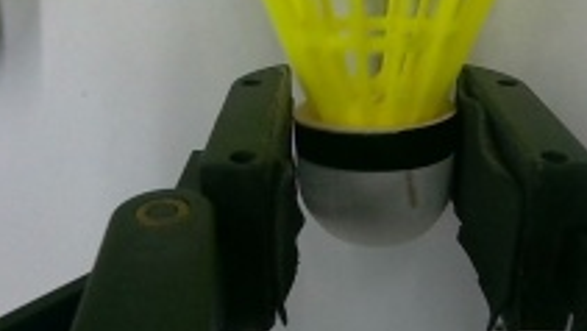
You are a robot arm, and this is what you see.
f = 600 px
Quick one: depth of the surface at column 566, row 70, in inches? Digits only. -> 4.2
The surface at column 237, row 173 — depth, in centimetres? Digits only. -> 7.5
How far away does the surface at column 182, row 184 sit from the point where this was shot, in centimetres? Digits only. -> 8.6
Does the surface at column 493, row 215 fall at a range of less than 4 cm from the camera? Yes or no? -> no
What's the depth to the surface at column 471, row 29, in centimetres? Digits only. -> 8.2
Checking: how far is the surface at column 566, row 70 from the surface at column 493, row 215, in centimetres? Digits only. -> 4.2
